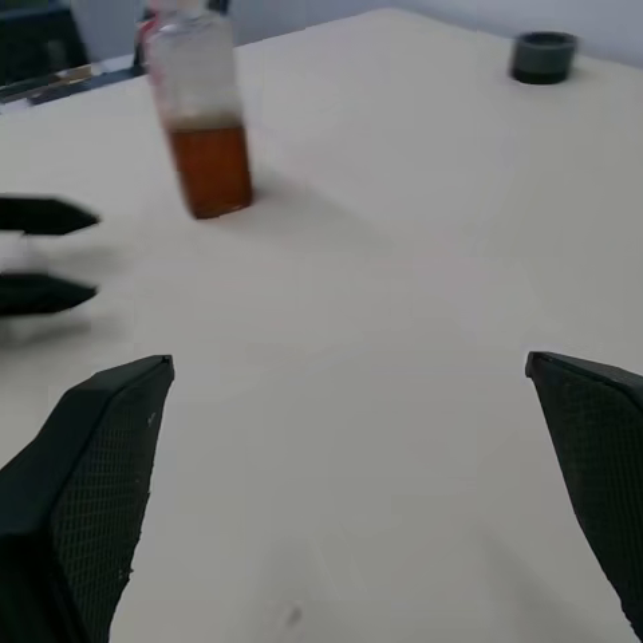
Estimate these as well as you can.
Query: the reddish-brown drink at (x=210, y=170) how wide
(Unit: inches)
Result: About 2.1 in, judging by the image.
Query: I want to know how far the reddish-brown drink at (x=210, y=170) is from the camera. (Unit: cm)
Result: It's about 39.7 cm away.
